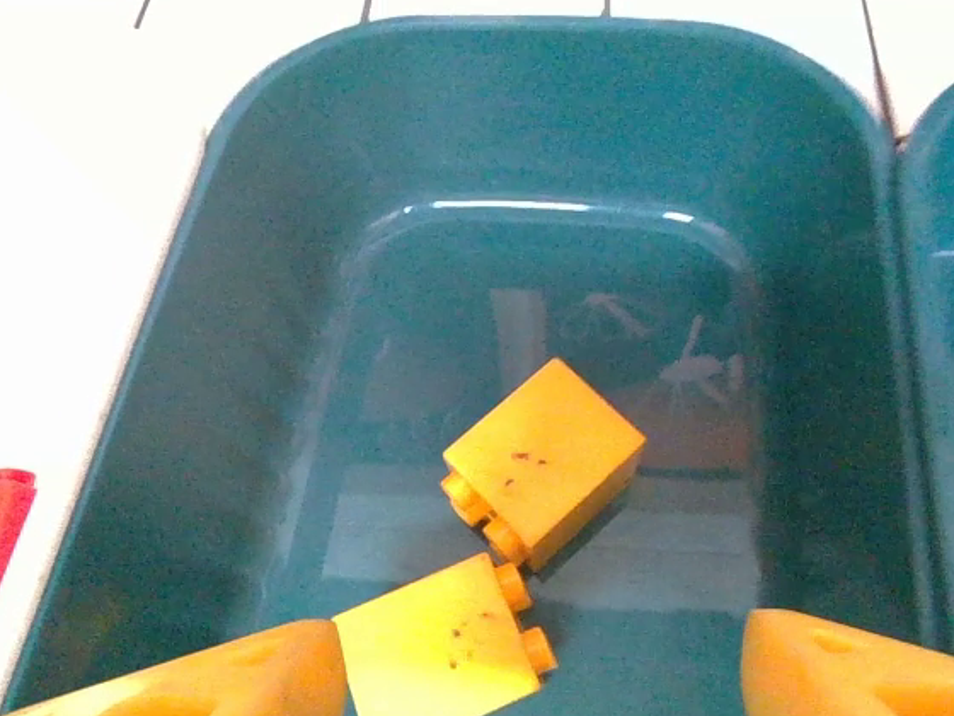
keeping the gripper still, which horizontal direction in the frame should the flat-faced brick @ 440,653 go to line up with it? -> right
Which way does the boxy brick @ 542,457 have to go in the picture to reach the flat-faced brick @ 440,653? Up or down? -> down
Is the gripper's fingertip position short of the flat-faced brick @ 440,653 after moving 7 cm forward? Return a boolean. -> false
